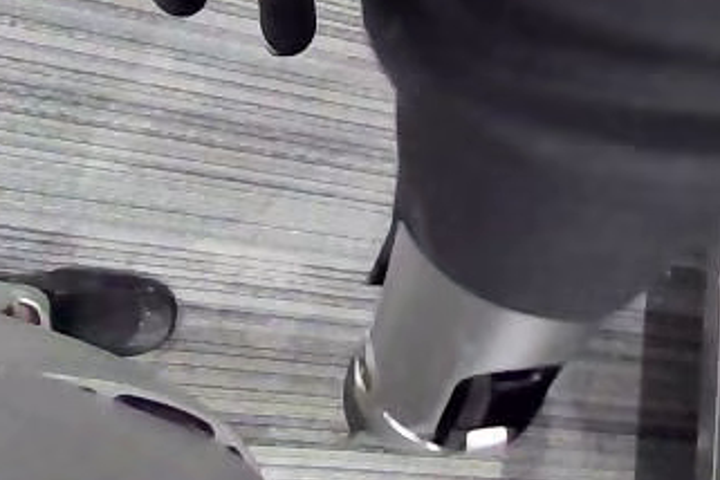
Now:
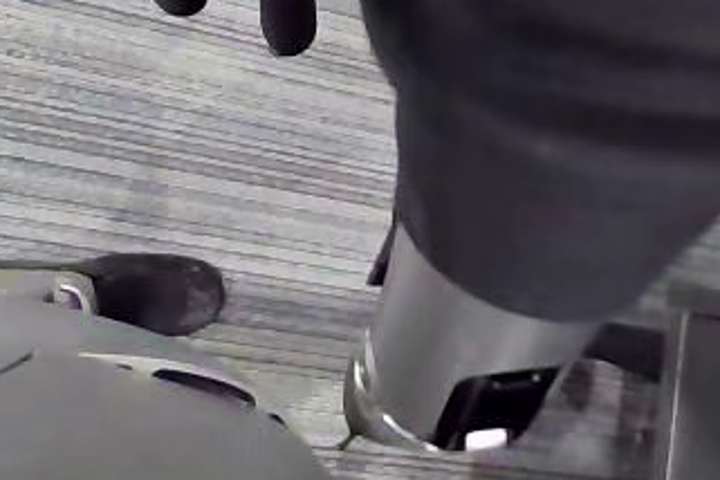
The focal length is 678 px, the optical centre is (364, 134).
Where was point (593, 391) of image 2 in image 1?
hidden
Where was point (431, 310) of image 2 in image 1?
on the gripper
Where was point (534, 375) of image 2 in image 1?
on the gripper
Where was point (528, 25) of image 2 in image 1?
on the gripper
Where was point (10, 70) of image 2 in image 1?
out of view
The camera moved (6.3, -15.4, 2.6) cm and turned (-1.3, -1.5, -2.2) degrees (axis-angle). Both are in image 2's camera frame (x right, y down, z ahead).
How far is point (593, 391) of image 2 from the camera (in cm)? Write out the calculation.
Same point in image 1: hidden, so can't triangulate
Depth ≈ 64.1 cm
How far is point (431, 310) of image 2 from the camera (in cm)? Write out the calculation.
Same point in image 1: it moves with the camera, so can't triangulate
Depth ≈ 10.2 cm
